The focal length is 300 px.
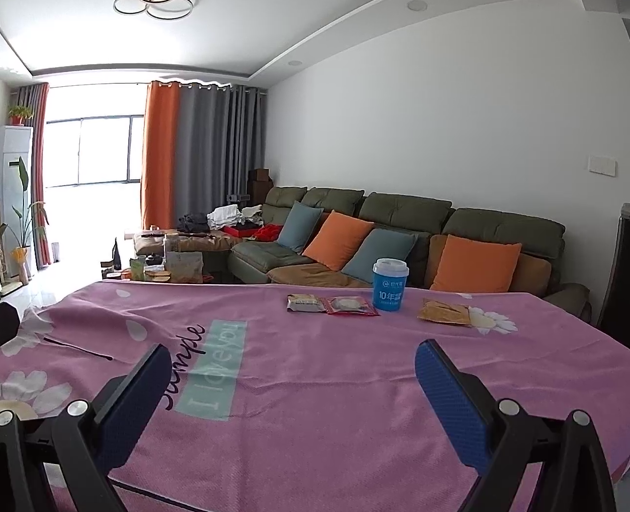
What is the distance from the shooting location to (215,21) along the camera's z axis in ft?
6.368

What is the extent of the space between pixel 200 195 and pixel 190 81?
1.582 m

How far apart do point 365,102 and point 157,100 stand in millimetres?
2585

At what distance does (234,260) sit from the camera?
2404mm

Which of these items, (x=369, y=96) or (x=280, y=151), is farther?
(x=280, y=151)

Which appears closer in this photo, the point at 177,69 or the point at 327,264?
the point at 327,264

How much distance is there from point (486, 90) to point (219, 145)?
127.51 inches

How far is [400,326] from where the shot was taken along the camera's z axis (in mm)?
422

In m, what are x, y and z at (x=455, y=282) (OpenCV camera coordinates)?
(0.666, 0.123, 1.311)

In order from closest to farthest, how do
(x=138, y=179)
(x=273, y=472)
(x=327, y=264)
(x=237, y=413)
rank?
(x=273, y=472), (x=237, y=413), (x=327, y=264), (x=138, y=179)

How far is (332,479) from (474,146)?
76.77 inches

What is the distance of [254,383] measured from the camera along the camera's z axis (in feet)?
0.883

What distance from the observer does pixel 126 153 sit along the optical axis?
3.925m

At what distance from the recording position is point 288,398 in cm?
25.3

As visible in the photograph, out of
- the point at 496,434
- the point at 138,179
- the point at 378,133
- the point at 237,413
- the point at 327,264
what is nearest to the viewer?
the point at 496,434

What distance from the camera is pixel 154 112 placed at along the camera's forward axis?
3075mm

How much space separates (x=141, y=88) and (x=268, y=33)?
1.940 metres

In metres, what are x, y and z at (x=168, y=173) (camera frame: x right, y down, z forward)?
(-1.818, -1.053, 3.358)

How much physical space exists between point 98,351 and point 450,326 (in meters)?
0.478

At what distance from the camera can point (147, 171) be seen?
10.549ft

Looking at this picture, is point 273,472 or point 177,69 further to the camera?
point 177,69

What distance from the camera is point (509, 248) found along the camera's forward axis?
1.172 m

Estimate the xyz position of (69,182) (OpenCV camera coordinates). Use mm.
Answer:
(-3740, -1171, 3406)
